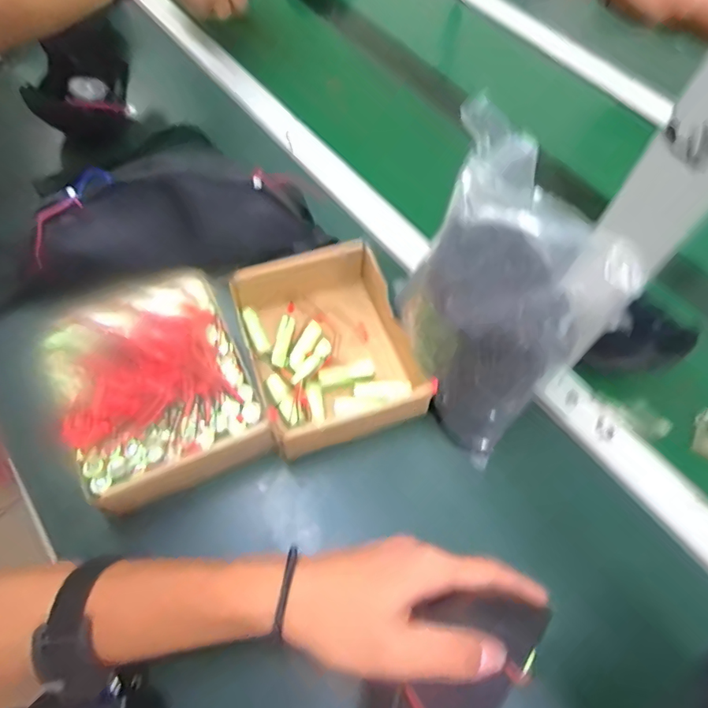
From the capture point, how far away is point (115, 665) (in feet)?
0.98

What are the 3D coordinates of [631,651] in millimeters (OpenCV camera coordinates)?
(209, 224, 375)

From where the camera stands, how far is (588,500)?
17.28 inches

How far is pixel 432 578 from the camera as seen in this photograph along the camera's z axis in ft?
0.96

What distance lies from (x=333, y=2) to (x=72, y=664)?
1.07m

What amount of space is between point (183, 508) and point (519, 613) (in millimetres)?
262

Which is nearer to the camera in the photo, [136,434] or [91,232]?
[136,434]

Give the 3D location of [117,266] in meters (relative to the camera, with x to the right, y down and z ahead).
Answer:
(-0.226, -0.084, 0.476)

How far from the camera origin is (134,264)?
476mm

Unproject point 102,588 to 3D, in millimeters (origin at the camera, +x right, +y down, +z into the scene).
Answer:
(-153, 143, 303)

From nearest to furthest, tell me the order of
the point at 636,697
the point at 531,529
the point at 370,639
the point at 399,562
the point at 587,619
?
the point at 370,639 < the point at 399,562 < the point at 636,697 < the point at 587,619 < the point at 531,529

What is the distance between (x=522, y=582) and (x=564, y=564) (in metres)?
0.15

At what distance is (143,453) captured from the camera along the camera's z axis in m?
0.36

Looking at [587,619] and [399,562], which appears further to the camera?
[587,619]

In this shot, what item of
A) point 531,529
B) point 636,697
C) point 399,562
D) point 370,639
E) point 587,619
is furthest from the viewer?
point 531,529

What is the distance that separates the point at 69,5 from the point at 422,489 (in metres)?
0.61

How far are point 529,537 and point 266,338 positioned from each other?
300mm

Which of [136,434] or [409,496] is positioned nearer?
[136,434]

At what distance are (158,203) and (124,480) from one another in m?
0.26

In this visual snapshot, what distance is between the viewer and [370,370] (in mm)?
444

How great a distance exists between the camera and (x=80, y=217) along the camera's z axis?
0.47 meters

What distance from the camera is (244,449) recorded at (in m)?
0.38

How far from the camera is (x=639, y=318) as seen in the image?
1.437ft
